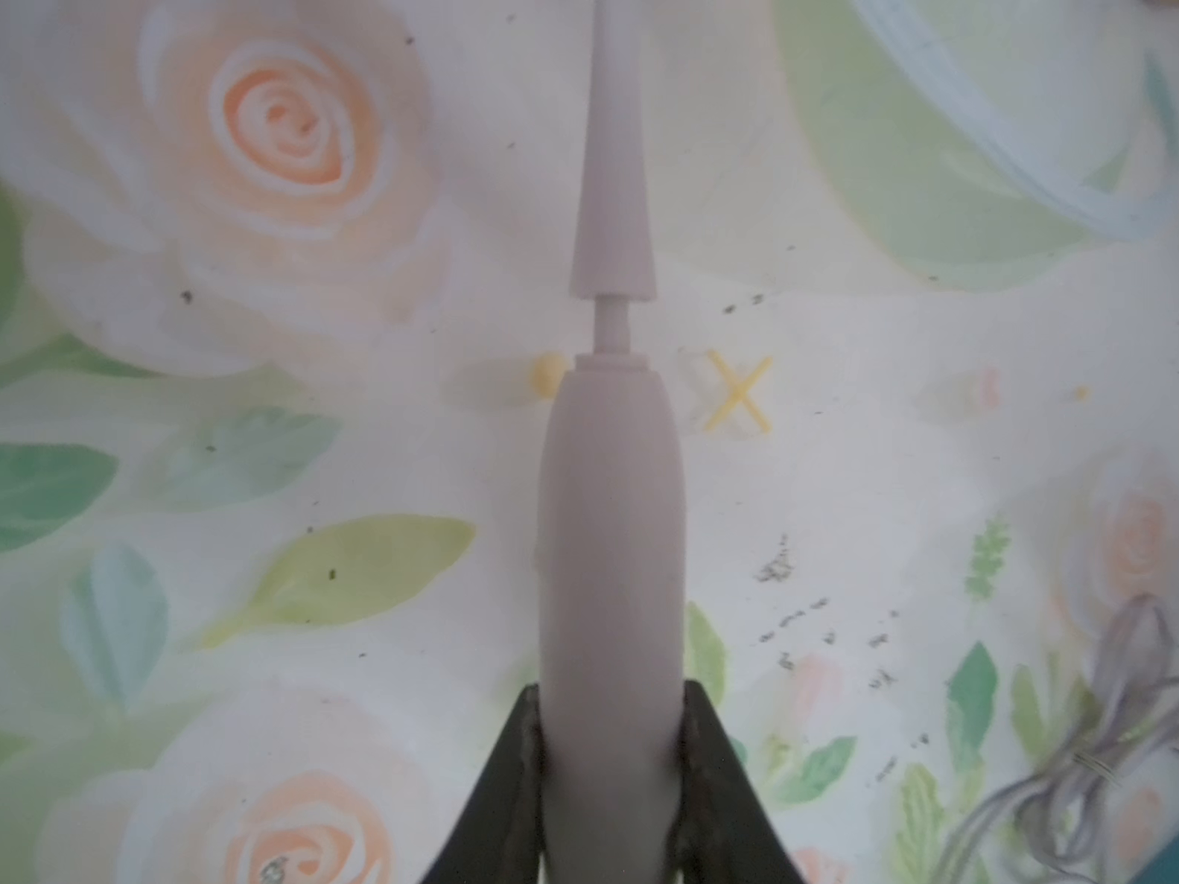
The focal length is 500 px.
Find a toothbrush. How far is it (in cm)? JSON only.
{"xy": [637, 646], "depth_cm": 7.6}
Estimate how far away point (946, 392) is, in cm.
20.0
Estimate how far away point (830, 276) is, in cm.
17.7
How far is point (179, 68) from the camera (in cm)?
11.3
